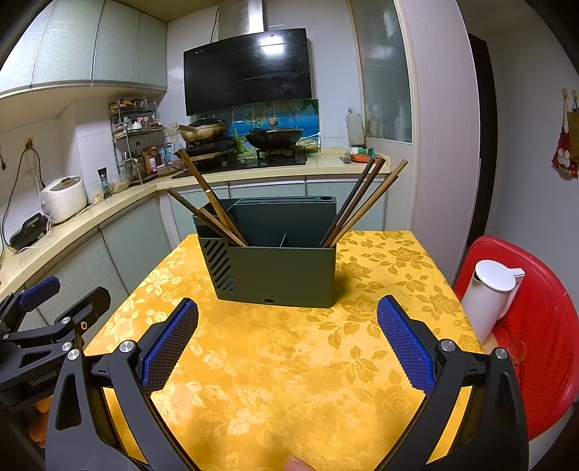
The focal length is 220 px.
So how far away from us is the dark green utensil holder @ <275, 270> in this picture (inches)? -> 12.9
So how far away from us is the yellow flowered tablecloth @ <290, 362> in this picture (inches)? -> 10.3
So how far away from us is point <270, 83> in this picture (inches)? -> 44.9
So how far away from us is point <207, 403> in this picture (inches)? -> 8.0
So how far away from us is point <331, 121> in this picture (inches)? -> 52.7
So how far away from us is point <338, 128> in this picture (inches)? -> 53.4
